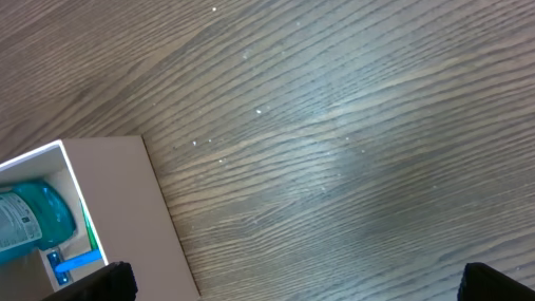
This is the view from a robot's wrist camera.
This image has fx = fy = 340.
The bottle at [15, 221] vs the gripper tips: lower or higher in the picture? The bottle at [15, 221] is higher in the picture.
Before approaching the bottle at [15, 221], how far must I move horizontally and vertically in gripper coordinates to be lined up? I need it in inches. Go 10.8 inches to the left and 4.9 inches down.
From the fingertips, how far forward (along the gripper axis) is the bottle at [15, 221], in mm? Around 204 millimeters to go.
